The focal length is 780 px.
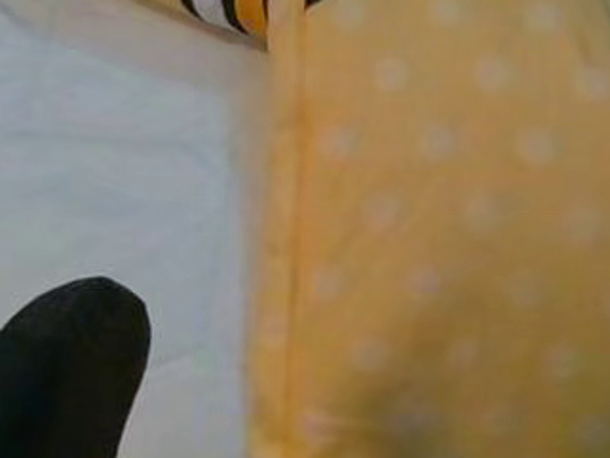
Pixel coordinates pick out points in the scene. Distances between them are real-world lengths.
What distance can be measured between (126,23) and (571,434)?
255 millimetres

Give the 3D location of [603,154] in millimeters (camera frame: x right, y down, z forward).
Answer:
(96, -23, 252)

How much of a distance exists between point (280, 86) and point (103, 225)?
9.4 centimetres

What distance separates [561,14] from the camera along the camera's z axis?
0.875ft

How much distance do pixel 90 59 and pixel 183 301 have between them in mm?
129

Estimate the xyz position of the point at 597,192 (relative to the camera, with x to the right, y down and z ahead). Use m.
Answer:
(0.094, -0.011, 0.251)

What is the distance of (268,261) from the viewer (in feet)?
0.897

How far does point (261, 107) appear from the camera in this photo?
32.7 cm

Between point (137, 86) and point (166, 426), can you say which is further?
point (137, 86)

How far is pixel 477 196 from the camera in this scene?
0.255 metres

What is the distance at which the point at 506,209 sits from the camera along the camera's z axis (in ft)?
0.833

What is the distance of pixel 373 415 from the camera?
0.258m

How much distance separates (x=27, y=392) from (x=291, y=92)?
0.216 metres

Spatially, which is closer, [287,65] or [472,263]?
[472,263]

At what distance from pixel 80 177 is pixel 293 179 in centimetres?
10.6

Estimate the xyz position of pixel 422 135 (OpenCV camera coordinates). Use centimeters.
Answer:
(3.9, -3.0, 26.0)

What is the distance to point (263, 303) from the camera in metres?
0.274

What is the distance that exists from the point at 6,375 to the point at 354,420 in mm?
195

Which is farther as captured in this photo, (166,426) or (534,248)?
(166,426)

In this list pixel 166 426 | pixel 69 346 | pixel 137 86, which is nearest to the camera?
pixel 69 346

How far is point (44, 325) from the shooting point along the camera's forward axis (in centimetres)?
8.3

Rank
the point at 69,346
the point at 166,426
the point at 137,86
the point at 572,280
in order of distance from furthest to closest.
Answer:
the point at 137,86
the point at 166,426
the point at 572,280
the point at 69,346

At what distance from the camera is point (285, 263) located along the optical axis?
0.878ft
